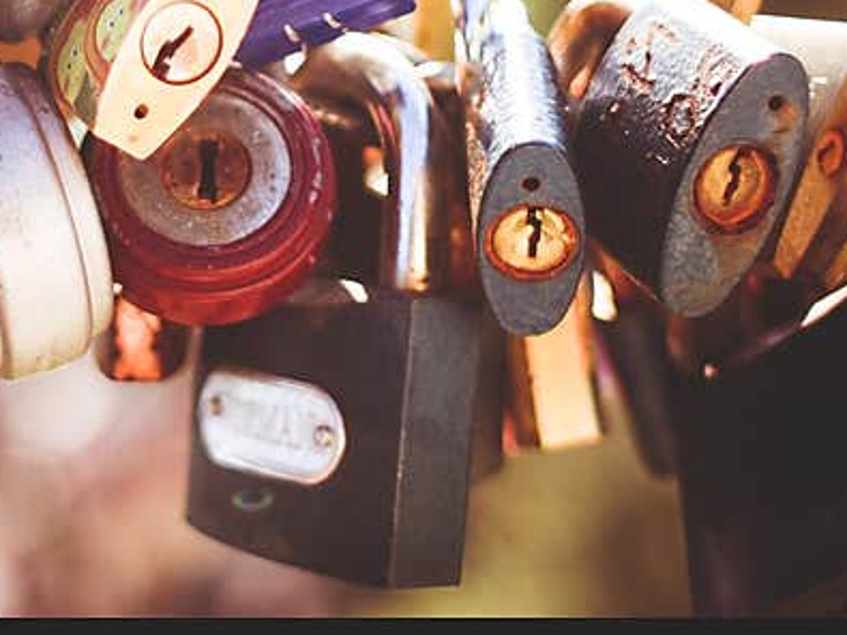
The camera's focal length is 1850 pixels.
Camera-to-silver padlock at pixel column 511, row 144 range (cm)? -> 24.9 cm.
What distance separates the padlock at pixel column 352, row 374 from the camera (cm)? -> 27.6 cm.
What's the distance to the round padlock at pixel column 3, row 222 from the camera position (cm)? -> 24.9 cm.
